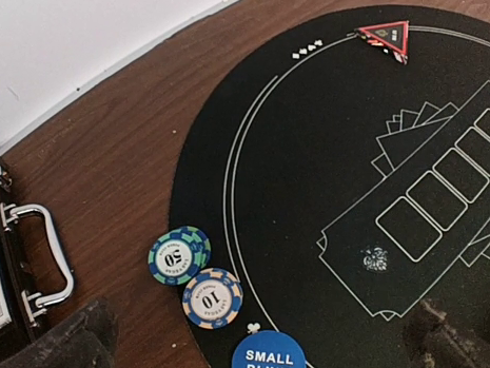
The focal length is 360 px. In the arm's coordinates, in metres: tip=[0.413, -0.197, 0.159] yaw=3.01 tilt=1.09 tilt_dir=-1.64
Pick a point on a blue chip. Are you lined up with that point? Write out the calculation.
Blue chip: pixel (267, 357)
Where the gripper would land if it went straight down: (286, 353)
Offset right in the picture ≈ -0.013 m
Offset up in the picture ≈ -0.003 m
Picture right, in the arm's axes = (cos(yaw), sin(yaw)) = (cos(3.01), sin(3.01)) = (-0.991, 0.131)
Picture up, in the arm's axes = (-sin(yaw), cos(yaw)) = (-0.131, -0.991)
Move = offset right × picture right + offset up × picture up = -0.013 × (-0.991, 0.131) + (-0.003) × (-0.131, -0.991) = (0.013, 0.001) m
Target = tip + move = (0.413, -0.197) + (0.013, 0.001) = (0.426, -0.196) m
Length of the move = √(0.013² + 0.001²) = 0.013 m
Lined up (within 0.02 m)? 0.013 < 0.02, so yes
